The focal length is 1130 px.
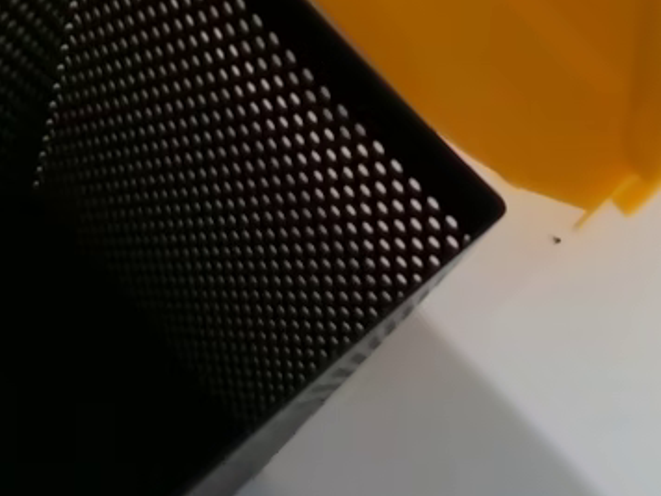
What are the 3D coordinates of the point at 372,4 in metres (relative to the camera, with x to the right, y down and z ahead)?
(0.010, -0.057, 0.262)

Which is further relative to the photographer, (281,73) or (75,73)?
(75,73)

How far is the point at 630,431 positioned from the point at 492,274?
0.151 feet

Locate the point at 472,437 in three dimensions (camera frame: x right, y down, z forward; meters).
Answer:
(0.030, 0.040, 0.241)

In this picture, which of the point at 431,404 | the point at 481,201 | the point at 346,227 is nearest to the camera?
the point at 481,201

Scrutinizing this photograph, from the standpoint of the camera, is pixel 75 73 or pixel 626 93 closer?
pixel 75 73

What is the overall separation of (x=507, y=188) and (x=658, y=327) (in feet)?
0.159

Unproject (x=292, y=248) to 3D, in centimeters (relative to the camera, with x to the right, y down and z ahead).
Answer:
(-0.6, 0.0, 16.9)

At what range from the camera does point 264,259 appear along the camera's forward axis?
0.582ft

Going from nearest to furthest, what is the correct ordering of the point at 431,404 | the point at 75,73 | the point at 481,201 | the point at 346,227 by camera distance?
the point at 481,201 < the point at 346,227 < the point at 75,73 < the point at 431,404

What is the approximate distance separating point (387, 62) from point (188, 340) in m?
0.092

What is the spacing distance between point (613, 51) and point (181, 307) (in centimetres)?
9.3

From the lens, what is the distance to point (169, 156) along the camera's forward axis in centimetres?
18.0

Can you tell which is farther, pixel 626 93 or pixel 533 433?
pixel 533 433

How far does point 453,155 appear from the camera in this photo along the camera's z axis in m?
0.134

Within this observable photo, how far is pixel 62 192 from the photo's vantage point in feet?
0.701

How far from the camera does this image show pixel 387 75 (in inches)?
10.73

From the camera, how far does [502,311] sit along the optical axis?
0.258 m

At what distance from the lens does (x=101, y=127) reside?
7.44 inches

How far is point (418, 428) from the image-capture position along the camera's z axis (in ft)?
0.780

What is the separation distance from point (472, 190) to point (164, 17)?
54 mm

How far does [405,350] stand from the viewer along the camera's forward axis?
0.246 m
